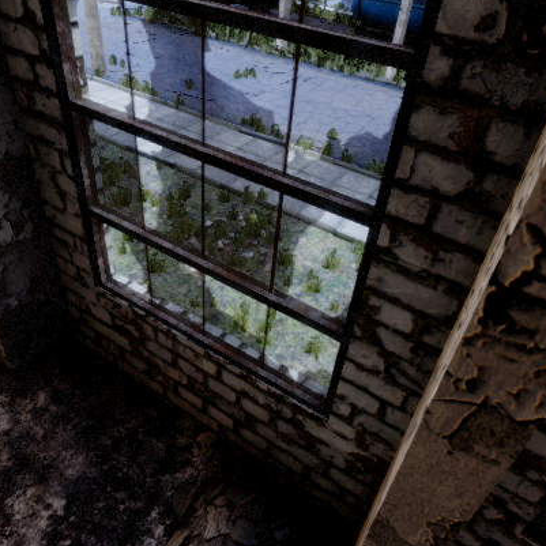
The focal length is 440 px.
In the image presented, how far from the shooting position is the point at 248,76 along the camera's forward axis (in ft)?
56.3

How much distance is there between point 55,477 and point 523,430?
4.64 meters

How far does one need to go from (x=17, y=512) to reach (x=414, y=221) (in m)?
4.69

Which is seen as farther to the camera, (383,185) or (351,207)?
(351,207)

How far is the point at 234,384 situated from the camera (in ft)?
14.7

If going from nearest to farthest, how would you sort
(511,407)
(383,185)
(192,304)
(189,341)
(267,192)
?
(511,407), (383,185), (189,341), (192,304), (267,192)

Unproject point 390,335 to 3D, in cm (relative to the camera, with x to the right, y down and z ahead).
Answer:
(82, 42, 303)

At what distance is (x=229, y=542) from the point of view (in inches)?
164

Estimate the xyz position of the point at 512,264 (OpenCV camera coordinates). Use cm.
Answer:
(83, -3, 146)

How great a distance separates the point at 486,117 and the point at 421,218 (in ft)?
2.16

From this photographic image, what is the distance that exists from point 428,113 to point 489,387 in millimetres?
1304

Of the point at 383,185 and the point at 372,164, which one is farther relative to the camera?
the point at 372,164

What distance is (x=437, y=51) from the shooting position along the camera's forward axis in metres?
1.90

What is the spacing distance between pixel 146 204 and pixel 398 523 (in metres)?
8.16

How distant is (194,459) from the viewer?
508 cm

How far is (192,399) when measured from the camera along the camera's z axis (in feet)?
16.9

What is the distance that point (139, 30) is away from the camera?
2129cm

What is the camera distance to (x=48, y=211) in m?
4.69

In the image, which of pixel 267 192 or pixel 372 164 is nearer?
pixel 267 192

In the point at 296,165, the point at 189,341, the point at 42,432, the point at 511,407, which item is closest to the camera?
the point at 511,407

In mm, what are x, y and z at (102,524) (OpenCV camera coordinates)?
(-1594, 2350, 4563)

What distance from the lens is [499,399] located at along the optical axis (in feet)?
5.94

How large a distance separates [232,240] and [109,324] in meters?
3.86
